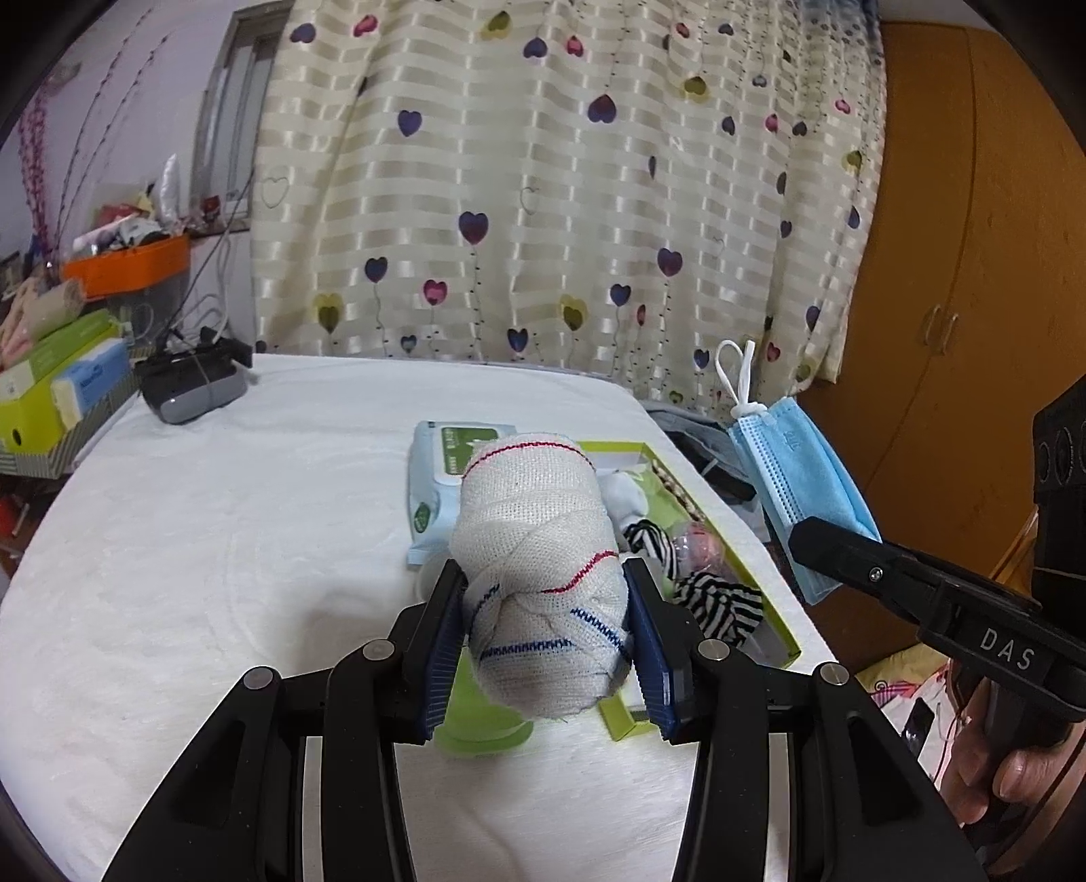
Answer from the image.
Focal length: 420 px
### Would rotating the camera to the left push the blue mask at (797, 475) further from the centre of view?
yes

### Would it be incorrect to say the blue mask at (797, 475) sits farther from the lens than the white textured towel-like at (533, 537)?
no

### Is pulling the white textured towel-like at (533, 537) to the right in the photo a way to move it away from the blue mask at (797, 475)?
no

